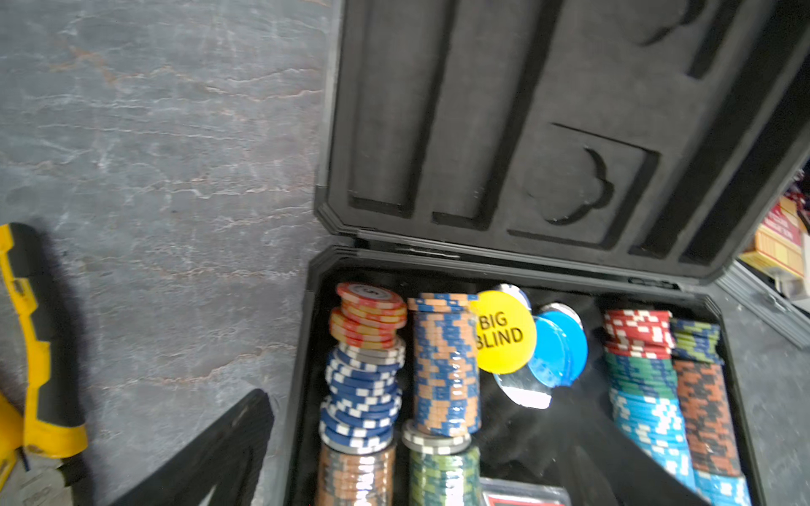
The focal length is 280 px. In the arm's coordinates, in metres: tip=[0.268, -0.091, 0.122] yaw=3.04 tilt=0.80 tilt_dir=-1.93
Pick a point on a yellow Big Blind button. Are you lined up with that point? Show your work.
Yellow Big Blind button: pixel (504, 327)
Going straight down, the gripper lands at: (380, 382)
Offset right in the image ~ 0.083 m
Offset up in the image ~ 0.028 m
Image right, in the arm's axes = (cos(yaw), sin(yaw)) = (cos(3.04), sin(3.04)) = (-0.995, 0.101)
Image up, in the arm's axes = (-sin(yaw), cos(yaw)) = (-0.101, -0.995)
Move = offset right * image right + offset up * image up = 0.083 * (-0.995, 0.101) + 0.028 * (-0.101, -0.995) = (-0.085, -0.019) m
New position = tip + move = (0.268, -0.091) + (-0.085, -0.019) = (0.183, -0.110) m
Distance to move = sqrt((-0.085)**2 + (-0.019)**2) = 0.087 m
Lined up (within 0.02 m)? 0.087 >= 0.02, so no
